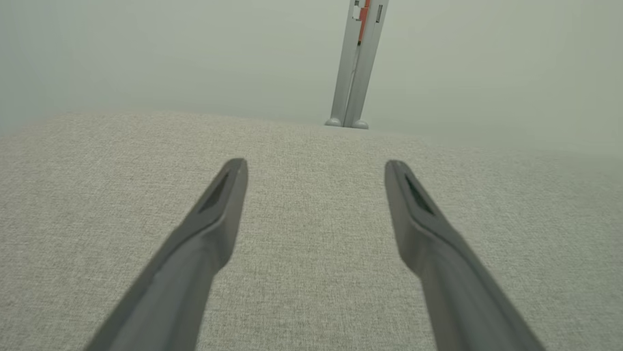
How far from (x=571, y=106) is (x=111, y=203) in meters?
1.011

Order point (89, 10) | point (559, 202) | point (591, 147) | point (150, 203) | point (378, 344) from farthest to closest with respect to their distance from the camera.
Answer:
point (591, 147), point (89, 10), point (559, 202), point (150, 203), point (378, 344)

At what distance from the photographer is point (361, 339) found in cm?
20.8

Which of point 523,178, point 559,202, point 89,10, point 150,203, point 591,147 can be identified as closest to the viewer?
point 150,203

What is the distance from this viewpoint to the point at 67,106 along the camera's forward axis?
0.715 metres

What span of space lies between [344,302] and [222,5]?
24.18 inches

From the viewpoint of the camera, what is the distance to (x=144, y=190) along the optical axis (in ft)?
0.948

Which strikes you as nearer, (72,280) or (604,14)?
(72,280)

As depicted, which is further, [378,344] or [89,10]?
[89,10]

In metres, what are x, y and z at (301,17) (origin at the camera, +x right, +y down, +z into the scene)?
(-0.019, -0.322, 0.656)

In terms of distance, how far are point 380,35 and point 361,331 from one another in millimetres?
629

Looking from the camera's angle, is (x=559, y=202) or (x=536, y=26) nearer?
(x=559, y=202)

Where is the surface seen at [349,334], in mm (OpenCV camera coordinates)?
(23, 97, 210)

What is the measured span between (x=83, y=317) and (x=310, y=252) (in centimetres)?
14.9

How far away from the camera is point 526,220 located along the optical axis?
12.68 inches

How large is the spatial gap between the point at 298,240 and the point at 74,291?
152 millimetres

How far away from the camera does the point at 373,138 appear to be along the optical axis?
44.0 centimetres

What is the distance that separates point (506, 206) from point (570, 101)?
697 mm

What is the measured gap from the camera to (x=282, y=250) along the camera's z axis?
254mm

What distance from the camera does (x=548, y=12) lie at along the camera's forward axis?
2.258 ft

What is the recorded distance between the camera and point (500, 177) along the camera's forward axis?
38.9 cm

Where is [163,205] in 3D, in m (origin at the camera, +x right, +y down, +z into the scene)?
(-0.124, 0.025, 0.277)

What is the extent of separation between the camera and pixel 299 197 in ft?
1.003
